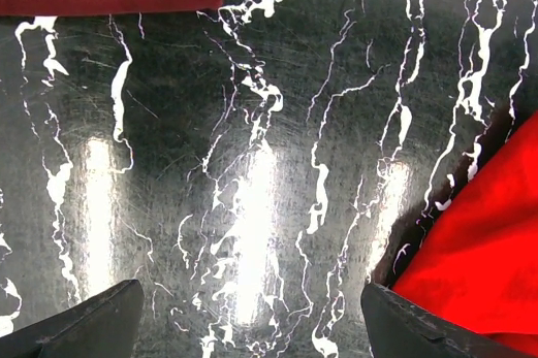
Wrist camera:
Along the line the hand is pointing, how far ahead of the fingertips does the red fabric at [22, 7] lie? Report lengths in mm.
To be level with the red fabric at [22, 7], the gripper must still advance 139 mm.
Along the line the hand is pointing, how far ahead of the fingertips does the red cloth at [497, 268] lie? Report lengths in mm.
To be level with the red cloth at [497, 268], the gripper must still advance 88 mm.
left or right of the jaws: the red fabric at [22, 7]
To line up with the red fabric at [22, 7], the gripper must shift left.
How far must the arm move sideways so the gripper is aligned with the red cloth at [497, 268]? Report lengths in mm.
Taken left-right from the claw, the red cloth at [497, 268] is located 173 mm to the right.
